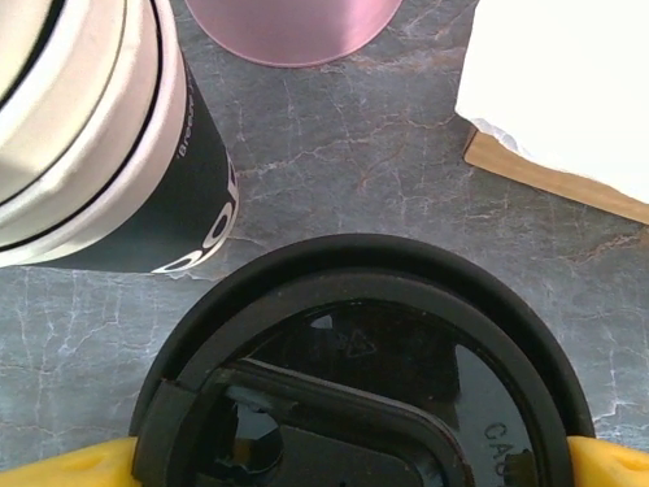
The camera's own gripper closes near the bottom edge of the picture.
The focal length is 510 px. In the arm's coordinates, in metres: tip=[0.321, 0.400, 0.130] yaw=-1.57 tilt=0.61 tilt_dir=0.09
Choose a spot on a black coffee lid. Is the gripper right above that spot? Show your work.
Black coffee lid: at (364, 407)
Spot straight below the gripper: (357, 463)
Gap right in the picture ≈ 0.002 m
Gap up in the picture ≈ 0.011 m
Picture right, in the arm's axes = (cos(yaw), sin(yaw)) = (cos(-1.57), sin(-1.57)) = (0.001, -1.000)
Picture up, in the arm's axes = (-sin(yaw), cos(yaw)) = (1.000, 0.001)
Move = gap right · picture right + gap up · picture up = 0.002 · (0.001, -1.000) + 0.011 · (1.000, 0.001) = (0.011, -0.002) m
Goal = tip + move = (0.321, 0.400) + (0.011, -0.002) = (0.332, 0.398) m
Distance to move = √(0.011² + (-0.002)²) = 0.011 m
Lined up (within 0.02 m)? 0.011 < 0.02, so yes
